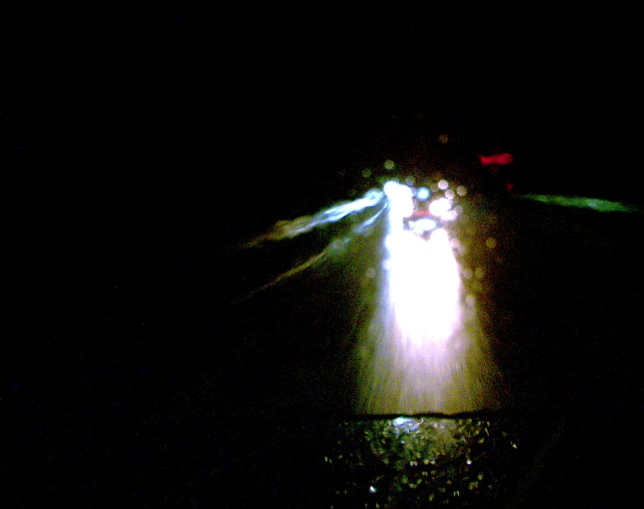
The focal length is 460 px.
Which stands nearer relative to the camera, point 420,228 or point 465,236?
point 465,236

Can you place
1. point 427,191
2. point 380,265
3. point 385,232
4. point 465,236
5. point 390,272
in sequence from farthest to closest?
point 427,191 → point 385,232 → point 465,236 → point 380,265 → point 390,272

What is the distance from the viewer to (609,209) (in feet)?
46.2

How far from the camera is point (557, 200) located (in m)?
19.5

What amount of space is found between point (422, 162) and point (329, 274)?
9505 millimetres

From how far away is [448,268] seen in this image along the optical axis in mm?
8820

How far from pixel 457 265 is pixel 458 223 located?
8.95 m

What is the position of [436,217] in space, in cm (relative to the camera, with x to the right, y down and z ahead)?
(436, -135, 1720)

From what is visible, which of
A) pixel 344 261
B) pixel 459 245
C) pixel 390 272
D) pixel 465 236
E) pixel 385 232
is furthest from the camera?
pixel 385 232

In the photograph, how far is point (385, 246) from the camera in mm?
12395

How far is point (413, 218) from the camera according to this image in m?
16.4

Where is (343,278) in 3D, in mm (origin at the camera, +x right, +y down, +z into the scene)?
(381, 440, 8541)

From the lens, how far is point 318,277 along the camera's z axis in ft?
28.8

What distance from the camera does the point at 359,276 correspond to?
8.68m

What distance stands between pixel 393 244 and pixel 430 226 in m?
5.16

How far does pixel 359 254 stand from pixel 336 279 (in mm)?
2826

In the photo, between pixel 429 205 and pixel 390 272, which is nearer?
pixel 390 272

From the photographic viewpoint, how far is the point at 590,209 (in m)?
15.4

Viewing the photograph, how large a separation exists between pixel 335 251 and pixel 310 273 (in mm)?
2561

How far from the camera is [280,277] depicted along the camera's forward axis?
8.84 m

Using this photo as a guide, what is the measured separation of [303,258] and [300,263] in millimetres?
770

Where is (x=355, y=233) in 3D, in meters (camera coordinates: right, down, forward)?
(1.09, -0.69, 15.43)

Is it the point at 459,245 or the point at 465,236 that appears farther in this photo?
the point at 465,236
